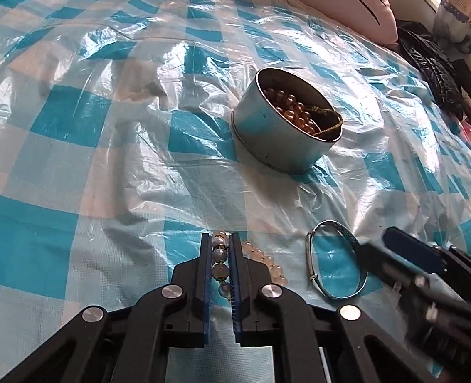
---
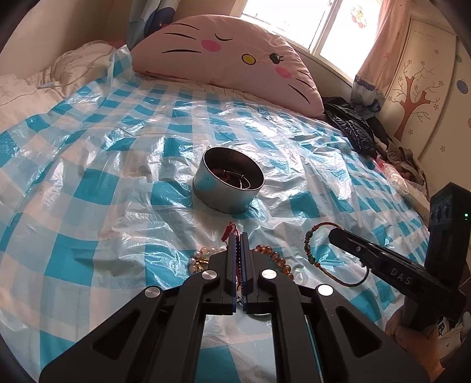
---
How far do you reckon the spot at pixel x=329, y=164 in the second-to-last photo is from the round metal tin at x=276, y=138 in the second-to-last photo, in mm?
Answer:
roughly 91 millimetres
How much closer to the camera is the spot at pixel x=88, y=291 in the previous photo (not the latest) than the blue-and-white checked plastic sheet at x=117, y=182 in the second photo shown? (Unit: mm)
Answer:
107 millimetres
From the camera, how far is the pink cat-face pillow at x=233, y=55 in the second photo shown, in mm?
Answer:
roughly 692 millimetres
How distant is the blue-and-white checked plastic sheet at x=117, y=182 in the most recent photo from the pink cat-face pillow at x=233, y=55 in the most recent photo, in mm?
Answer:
roughly 807 millimetres
